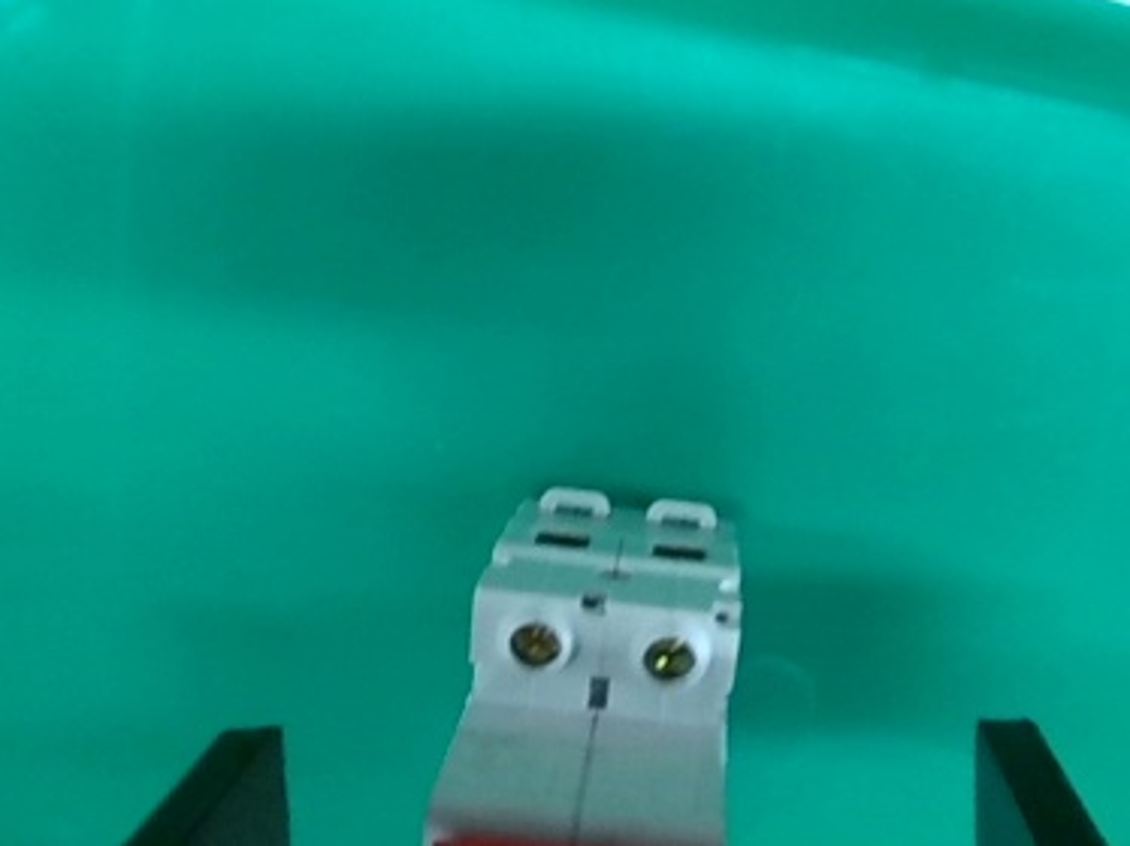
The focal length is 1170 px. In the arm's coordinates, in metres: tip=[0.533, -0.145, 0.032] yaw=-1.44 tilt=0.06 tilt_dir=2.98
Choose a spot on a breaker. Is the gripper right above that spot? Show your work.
Breaker: at (593, 802)
Where the gripper would land: (631, 744)
Gap right in the picture ≈ -0.003 m
Gap up in the picture ≈ 0.007 m (measured in the arm's xy plane; from this camera angle, the point appears below the landing spot)
Picture right, in the arm's axes = (cos(yaw), sin(yaw)) = (cos(-1.44), sin(-1.44)) = (0.130, -0.991)
Picture up, in the arm's axes = (-sin(yaw), cos(yaw)) = (0.991, 0.130)
Move = gap right × picture right + gap up × picture up = -0.003 × (0.130, -0.991) + 0.007 × (0.991, 0.130) = (0.007, 0.004) m
Target = tip + move = (0.533, -0.145) + (0.007, 0.004) = (0.540, -0.141) m
Length of the move = √(0.007² + 0.004²) = 0.008 m
Lined up (within 0.02 m)? 0.008 < 0.02, so yes
